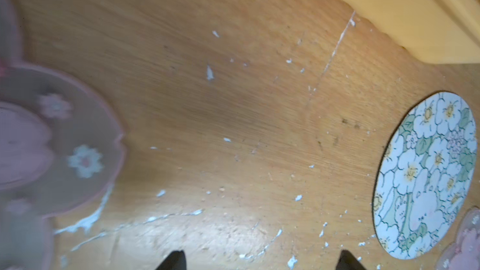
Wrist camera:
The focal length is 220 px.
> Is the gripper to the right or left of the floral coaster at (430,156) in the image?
left
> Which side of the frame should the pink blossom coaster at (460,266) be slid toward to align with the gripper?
left
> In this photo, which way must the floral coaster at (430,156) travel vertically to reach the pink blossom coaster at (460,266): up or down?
down
